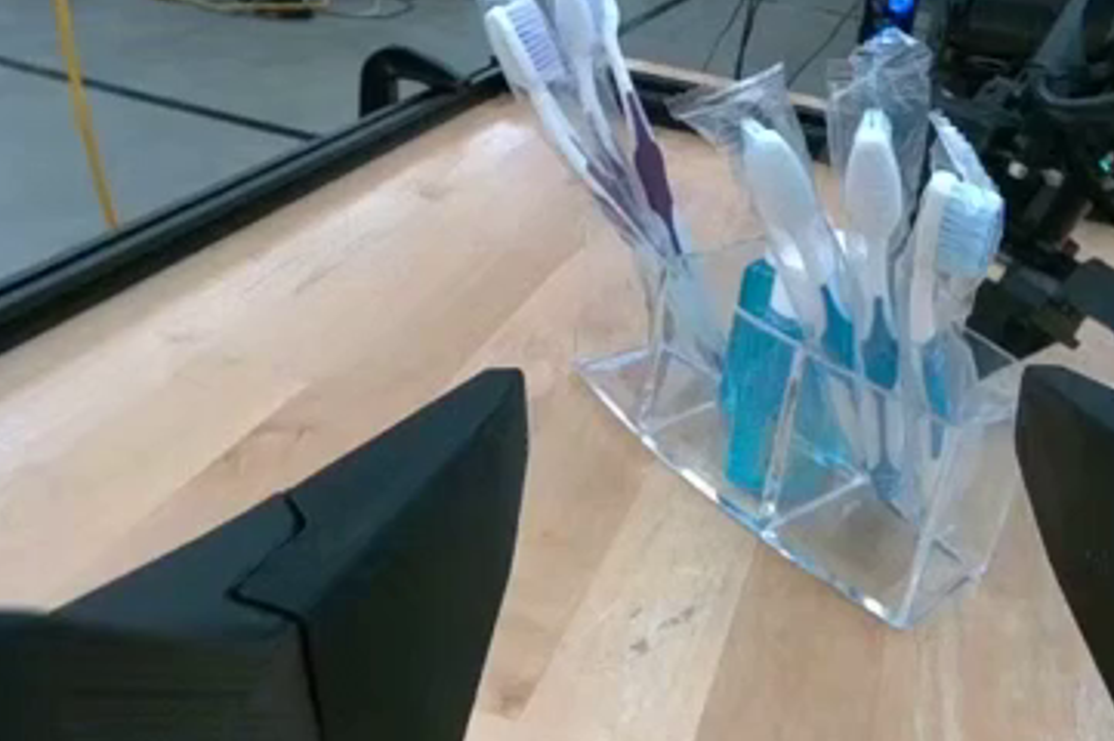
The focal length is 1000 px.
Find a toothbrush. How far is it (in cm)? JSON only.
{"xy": [874, 202], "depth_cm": 32.2}
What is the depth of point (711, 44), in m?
2.933
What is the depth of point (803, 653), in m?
0.307
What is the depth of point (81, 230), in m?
1.983
